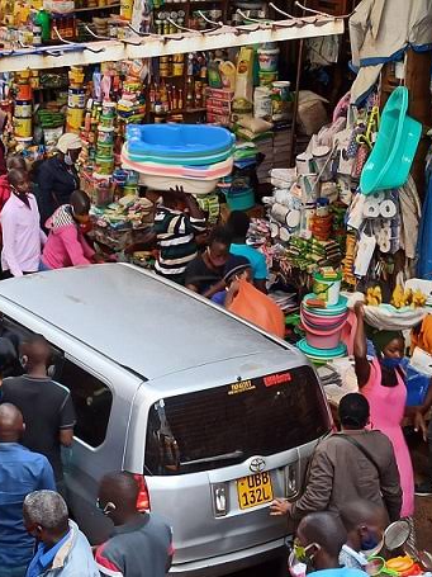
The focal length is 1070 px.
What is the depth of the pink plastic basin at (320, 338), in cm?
816.4
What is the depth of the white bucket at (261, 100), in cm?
1123.4
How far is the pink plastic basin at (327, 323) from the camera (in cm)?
812.5
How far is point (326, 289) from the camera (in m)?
8.52
